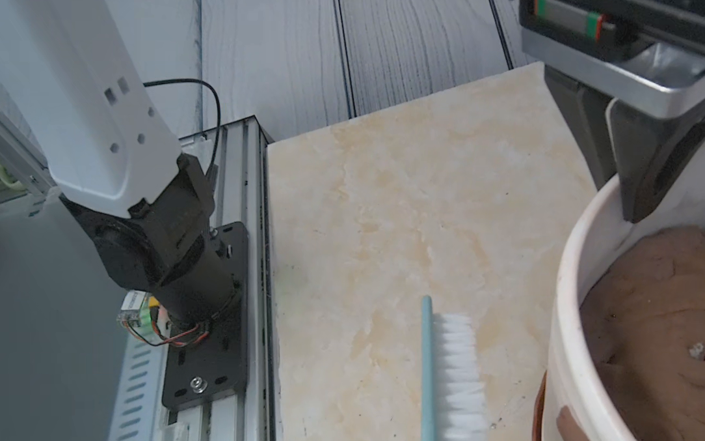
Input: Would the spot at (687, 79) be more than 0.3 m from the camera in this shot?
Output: No.
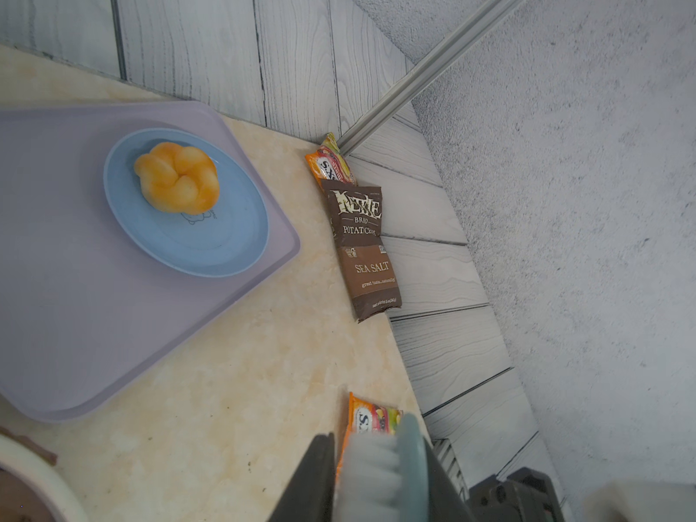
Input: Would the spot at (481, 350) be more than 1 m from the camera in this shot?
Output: No.
